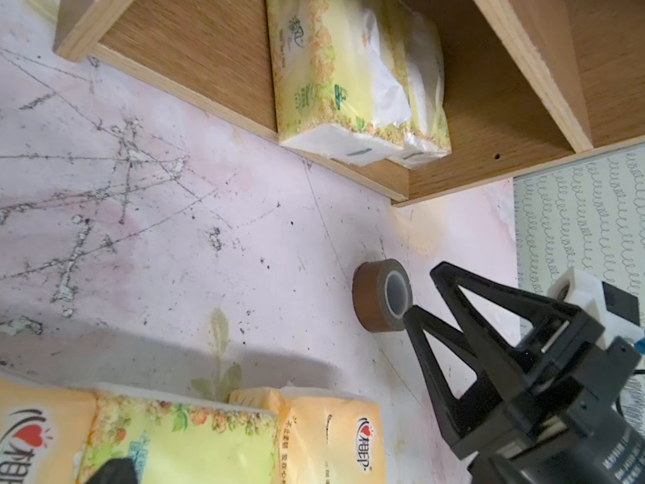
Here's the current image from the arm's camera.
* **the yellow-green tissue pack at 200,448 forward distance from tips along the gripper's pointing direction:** 5.5 centimeters.
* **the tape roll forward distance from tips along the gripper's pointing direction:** 22.6 centimeters.
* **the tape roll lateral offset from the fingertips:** Right by 6.3 centimeters.
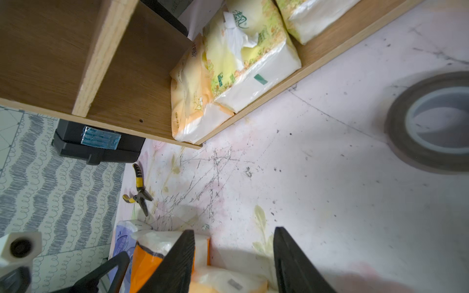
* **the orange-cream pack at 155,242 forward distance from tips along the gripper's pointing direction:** 7.8 centimeters.
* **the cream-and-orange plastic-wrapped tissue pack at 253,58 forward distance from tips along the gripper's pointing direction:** 10.6 centimeters.
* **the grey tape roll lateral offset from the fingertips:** Right by 12.3 centimeters.
